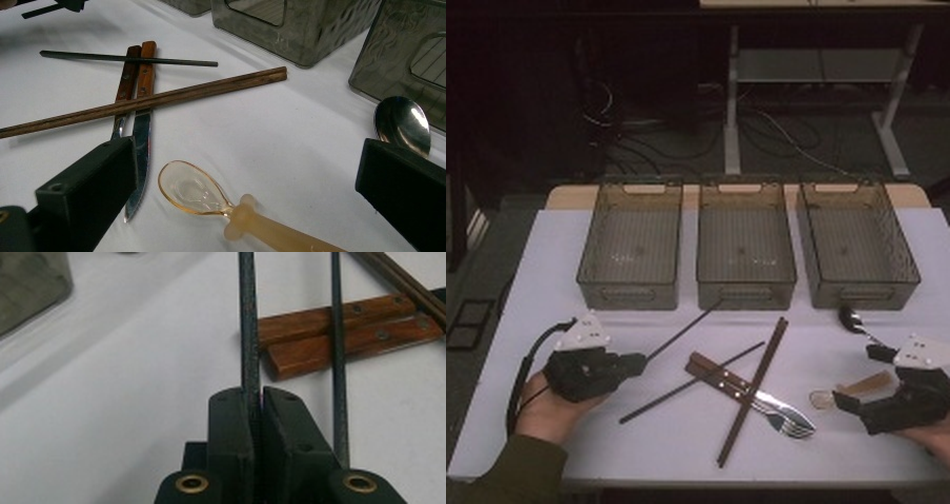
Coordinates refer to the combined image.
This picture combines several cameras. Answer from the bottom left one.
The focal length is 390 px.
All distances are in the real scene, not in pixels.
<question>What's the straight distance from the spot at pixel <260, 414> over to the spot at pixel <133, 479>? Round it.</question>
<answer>3 inches.</answer>
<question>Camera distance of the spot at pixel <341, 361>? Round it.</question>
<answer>7 inches.</answer>
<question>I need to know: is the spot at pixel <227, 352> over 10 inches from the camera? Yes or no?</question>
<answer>No.</answer>
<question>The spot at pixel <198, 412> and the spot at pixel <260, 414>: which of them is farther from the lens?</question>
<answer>The spot at pixel <198, 412>.</answer>
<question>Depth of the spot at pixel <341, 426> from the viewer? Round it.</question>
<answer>7 inches.</answer>
